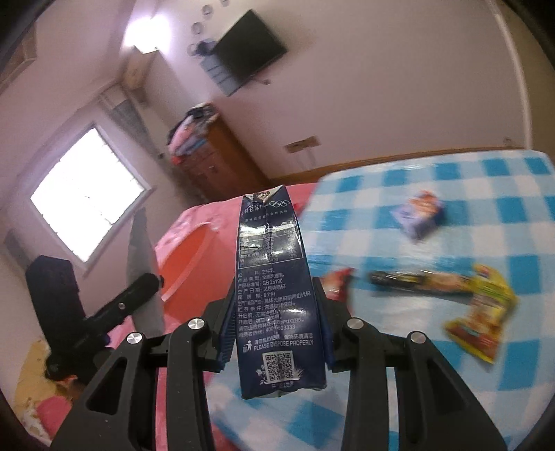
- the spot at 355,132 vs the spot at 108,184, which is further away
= spot at 108,184
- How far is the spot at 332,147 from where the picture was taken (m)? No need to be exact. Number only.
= 1.6
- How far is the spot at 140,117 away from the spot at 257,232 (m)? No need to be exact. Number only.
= 3.0
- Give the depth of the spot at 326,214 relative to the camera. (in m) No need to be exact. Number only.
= 0.4
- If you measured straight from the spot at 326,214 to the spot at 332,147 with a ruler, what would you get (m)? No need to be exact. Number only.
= 1.3
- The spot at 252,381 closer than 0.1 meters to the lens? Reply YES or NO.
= YES
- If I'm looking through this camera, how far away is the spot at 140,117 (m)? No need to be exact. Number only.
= 2.1
